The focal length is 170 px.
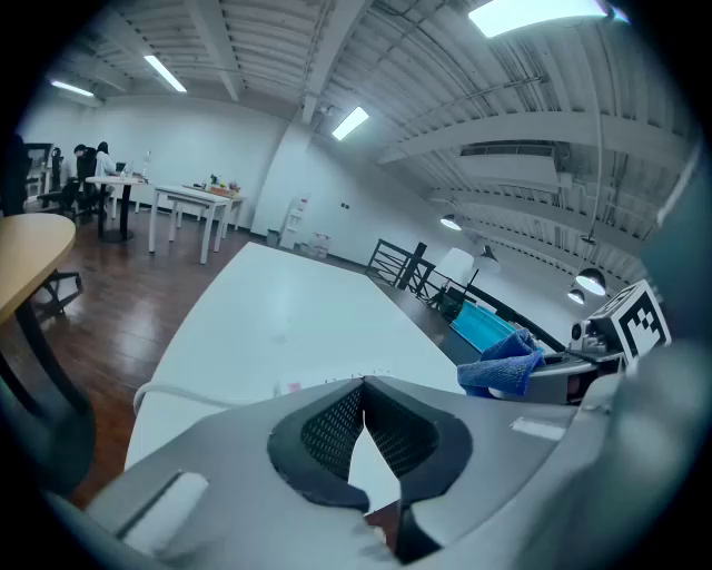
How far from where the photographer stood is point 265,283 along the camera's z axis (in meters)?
0.403

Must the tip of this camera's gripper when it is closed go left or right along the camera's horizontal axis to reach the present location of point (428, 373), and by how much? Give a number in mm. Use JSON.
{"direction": "right", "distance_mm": 144}

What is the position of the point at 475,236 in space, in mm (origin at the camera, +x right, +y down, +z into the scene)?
(3924, -1727, 4912)

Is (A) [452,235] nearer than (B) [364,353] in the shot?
No

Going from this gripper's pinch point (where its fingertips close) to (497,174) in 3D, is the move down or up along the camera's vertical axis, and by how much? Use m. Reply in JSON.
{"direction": "up", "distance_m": 1.751}

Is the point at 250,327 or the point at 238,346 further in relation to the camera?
the point at 250,327

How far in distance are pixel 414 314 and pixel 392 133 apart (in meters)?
3.591

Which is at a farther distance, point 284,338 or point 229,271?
point 229,271

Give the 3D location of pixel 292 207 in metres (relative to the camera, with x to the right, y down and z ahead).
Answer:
(-1.491, -1.756, 3.338)

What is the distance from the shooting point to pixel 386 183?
389.4cm

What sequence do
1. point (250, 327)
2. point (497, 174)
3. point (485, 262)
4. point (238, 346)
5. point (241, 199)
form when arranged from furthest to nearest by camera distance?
point (241, 199) → point (497, 174) → point (485, 262) → point (250, 327) → point (238, 346)

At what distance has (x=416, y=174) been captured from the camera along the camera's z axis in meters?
3.826

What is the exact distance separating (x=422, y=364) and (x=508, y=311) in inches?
45.78

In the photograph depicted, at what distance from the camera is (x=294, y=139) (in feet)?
8.898

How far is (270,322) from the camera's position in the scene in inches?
11.39

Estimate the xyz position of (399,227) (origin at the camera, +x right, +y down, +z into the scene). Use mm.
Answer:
(1115, -1666, 4458)

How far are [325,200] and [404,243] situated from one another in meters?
2.445

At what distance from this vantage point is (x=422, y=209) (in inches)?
173.94

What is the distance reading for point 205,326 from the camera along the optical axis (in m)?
0.202

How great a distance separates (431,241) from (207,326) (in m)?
5.443

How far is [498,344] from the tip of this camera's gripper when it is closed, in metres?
0.134

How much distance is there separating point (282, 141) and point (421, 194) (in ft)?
12.177

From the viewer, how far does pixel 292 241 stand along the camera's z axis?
3538mm

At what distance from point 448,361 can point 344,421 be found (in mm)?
442

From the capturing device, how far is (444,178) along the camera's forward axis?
3378 mm

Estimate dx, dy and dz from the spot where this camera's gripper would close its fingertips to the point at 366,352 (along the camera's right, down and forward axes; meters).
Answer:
(0.006, 0.080, 0.221)

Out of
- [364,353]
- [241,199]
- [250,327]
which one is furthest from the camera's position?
[241,199]
